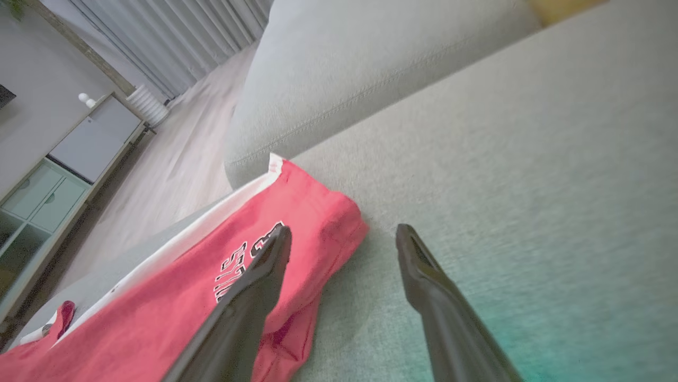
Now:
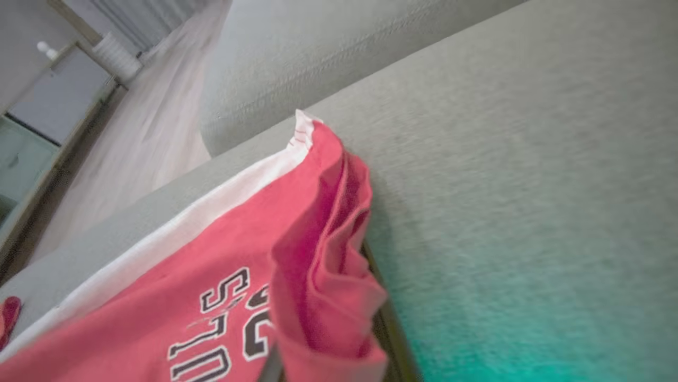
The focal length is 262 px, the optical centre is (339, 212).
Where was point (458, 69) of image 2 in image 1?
[410, 120]
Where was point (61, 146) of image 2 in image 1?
[93, 184]
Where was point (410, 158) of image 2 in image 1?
[373, 182]
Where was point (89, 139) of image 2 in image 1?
[118, 178]
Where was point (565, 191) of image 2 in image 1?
[459, 196]
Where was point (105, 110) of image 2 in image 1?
[134, 151]
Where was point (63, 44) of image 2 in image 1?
[100, 94]
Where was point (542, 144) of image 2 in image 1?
[452, 168]
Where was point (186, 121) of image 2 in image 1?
[208, 160]
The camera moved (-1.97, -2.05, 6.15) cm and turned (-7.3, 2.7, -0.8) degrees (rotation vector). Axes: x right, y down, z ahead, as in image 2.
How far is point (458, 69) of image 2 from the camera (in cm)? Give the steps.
Same point in image 1: (410, 120)
Lens distortion: small
Corrected for the turn = (410, 120) rotated by (7.3, -2.7, 0.8) degrees = (402, 83)
Parallax in x = 402 - 458 = -56 px
Pixels from centre = 402 - 339 = 63 px
Depth = (focal length * move right - pixels from centre * move ahead) / parallax = (262 * (-1.97) - 63 * 6.15) / (-56) = (-516.14 - 387.45) / (-56) = -903.59 / (-56) = 16.1 cm
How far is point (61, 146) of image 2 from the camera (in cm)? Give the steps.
Same point in image 1: (93, 184)
Lens distortion: too large to triangulate
Depth by eye ~ 165.5 cm
